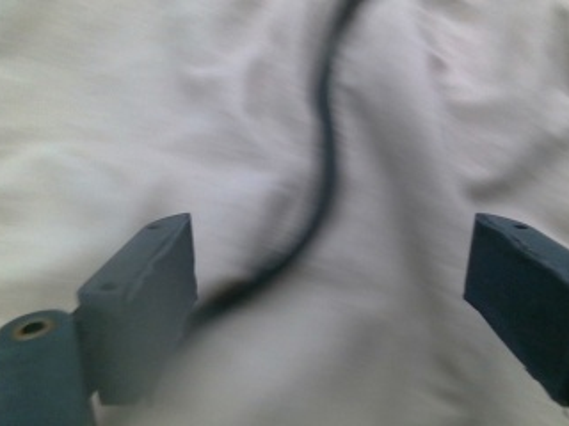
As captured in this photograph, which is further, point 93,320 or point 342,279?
point 342,279

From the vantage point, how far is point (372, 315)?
0.485 feet

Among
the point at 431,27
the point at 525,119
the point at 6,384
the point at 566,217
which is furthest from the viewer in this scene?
the point at 431,27

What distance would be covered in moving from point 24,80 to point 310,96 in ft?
0.561

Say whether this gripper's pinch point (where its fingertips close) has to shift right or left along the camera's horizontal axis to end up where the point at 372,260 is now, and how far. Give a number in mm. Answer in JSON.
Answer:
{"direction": "right", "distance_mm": 24}

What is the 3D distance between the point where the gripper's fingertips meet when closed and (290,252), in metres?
0.053

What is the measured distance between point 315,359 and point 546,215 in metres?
0.117

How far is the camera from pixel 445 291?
0.492 ft

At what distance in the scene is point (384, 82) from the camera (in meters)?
0.211

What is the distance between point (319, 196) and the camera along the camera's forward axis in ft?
0.580

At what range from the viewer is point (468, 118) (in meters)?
0.194

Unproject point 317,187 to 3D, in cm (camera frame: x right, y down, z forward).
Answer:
(1.5, -1.2, 18.0)

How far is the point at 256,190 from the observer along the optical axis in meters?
0.180

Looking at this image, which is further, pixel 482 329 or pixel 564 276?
pixel 482 329

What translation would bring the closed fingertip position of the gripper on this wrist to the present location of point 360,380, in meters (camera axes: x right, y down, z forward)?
(0.015, 0.053, 0.024)

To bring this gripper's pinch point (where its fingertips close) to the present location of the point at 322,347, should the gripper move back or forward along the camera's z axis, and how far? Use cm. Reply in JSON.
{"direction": "forward", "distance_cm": 3.2}

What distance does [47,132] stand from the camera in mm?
209

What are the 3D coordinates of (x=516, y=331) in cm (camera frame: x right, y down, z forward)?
(4.8, 2.5, 7.9)

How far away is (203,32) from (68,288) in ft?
0.559

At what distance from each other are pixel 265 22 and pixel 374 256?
170mm

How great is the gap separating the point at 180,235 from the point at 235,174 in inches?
3.84

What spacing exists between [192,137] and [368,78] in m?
0.101

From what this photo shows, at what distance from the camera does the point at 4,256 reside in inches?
6.74

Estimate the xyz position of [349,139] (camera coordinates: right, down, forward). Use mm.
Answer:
(33, -37, 193)

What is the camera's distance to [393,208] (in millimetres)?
171

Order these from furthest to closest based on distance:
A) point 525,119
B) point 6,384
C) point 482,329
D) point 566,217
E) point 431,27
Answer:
point 431,27 → point 525,119 → point 566,217 → point 482,329 → point 6,384
